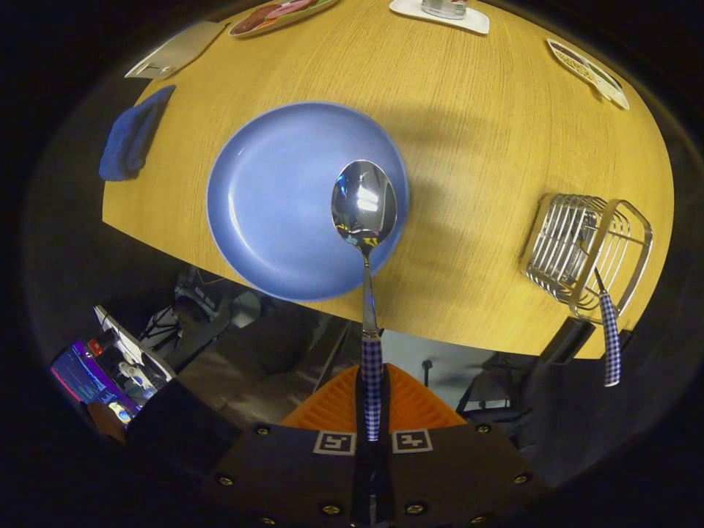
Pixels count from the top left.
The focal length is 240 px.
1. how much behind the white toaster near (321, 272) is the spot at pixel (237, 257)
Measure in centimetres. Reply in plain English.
I'd need a view that shows the white toaster, and this one doesn't.
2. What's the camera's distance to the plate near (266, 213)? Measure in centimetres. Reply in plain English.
The plate near (266, 213) lies at roughly 23.4 centimeters from the camera.
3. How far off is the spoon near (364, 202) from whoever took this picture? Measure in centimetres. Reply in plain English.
The camera depth at the spoon near (364, 202) is 16.5 centimeters.
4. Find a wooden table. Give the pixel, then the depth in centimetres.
(471, 146), 17.8 centimeters
